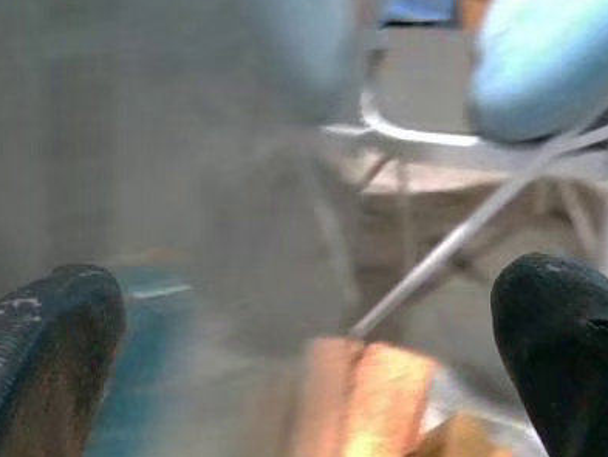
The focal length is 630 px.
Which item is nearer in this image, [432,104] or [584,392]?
[584,392]

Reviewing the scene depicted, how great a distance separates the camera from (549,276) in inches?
3.56

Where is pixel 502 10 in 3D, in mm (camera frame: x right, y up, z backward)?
(277, 305, -915)

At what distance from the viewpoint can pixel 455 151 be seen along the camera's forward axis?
82.0cm

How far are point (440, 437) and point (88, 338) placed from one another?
86.0 cm

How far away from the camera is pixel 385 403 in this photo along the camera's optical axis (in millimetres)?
760

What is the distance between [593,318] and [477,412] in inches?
37.91

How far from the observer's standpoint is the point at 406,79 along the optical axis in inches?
36.50

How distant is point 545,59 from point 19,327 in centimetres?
73.1

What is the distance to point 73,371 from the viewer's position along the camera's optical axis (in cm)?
7.7

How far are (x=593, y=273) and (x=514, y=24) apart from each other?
82.3 centimetres

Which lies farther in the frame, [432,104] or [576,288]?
[432,104]

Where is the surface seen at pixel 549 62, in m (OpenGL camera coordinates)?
(0.265, 0.178, -0.705)

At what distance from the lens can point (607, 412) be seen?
0.072m

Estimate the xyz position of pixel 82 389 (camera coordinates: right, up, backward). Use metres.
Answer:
(-0.030, -0.022, -0.082)

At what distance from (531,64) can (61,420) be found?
0.741 m

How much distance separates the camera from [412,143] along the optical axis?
2.694 feet

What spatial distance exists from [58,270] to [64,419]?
2.3cm

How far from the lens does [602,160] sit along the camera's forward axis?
2.660 ft

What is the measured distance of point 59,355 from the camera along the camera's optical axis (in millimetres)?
72
